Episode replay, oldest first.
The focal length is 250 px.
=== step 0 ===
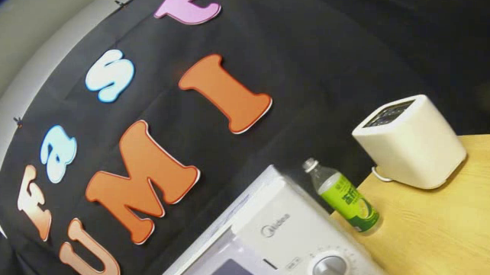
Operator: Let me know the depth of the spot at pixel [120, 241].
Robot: The spot at pixel [120, 241] sits about 72.4cm away.
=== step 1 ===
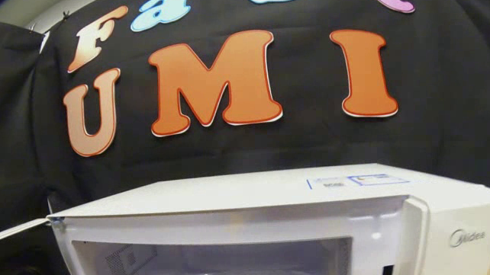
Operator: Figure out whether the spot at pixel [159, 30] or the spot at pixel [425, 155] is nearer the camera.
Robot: It looks like the spot at pixel [425, 155] is nearer.
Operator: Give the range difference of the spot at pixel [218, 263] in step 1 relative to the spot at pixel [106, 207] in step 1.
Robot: My estimate is 18.2cm.
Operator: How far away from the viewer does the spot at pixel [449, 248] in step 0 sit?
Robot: Somewhere near 20.0cm.
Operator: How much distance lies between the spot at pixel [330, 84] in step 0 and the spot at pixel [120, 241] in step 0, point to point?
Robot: Somewhere around 93.2cm.
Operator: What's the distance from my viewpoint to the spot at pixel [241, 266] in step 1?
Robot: 39.4cm, roughly.
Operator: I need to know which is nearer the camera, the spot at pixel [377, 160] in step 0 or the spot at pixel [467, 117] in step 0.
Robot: The spot at pixel [377, 160] in step 0 is the nearer one.
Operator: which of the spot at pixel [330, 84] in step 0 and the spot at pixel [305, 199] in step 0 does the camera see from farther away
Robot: The farther one is the spot at pixel [330, 84] in step 0.
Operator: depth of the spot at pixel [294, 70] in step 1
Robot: About 62.8cm.
